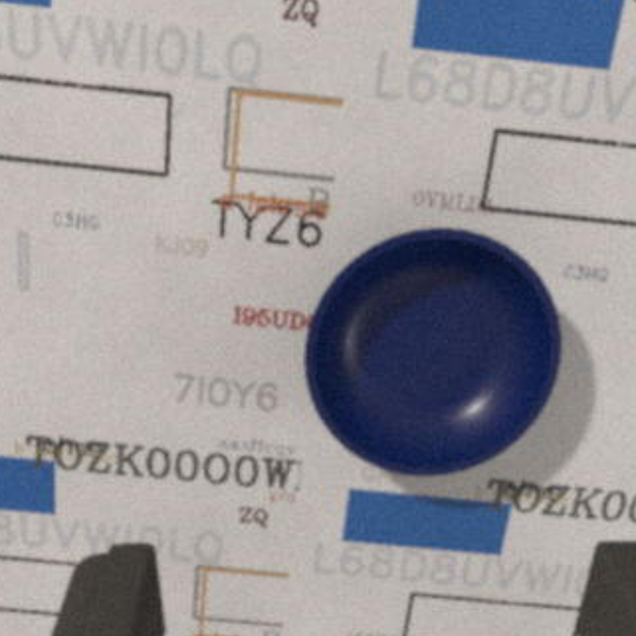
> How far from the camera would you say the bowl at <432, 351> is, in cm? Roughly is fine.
25 centimetres
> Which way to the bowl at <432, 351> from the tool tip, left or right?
right
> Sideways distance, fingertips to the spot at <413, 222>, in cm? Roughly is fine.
right 2 centimetres
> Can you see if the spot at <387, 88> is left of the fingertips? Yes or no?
no
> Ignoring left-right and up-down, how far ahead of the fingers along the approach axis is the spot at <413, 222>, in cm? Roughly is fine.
14 centimetres
